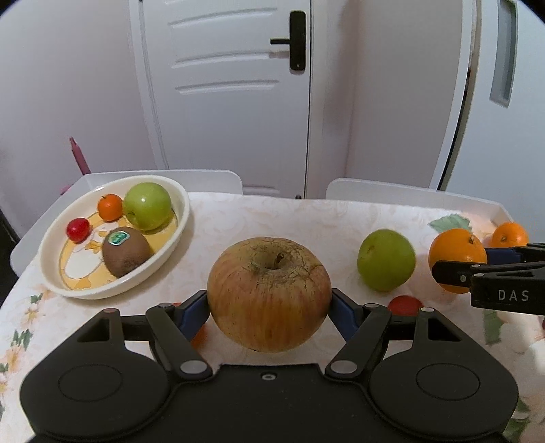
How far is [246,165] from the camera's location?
1246 millimetres

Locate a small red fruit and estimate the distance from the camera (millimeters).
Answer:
(405, 304), 175 millimeters

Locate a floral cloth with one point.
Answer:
[278,217]

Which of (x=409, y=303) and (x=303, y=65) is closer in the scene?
(x=409, y=303)

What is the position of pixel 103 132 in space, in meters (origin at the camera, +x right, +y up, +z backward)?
(-0.694, 0.436, -0.834)

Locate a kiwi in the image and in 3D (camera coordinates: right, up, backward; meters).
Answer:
(126, 251), at (-0.126, -0.013, -0.200)

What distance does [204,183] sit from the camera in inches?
12.34

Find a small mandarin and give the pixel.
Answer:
[109, 206]

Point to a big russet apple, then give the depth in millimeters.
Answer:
[269, 293], 115 millimeters

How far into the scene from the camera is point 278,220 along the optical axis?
11.28 inches

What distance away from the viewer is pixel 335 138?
42.69 inches

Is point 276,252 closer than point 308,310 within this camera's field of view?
No

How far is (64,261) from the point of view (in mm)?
230

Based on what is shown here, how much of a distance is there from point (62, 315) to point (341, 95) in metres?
1.143

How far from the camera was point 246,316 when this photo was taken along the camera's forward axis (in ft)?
0.378

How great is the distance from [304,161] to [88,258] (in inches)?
43.10

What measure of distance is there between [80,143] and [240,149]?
2.453ft

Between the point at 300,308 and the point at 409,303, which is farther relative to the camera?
the point at 409,303

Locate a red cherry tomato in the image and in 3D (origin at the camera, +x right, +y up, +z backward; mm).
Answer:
(78, 230), at (-232, 8, -246)

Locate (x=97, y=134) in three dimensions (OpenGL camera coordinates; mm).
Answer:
(-700, 417, -804)

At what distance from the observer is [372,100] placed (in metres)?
0.655

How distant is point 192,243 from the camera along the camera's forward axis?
262mm

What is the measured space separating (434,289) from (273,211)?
0.199 m
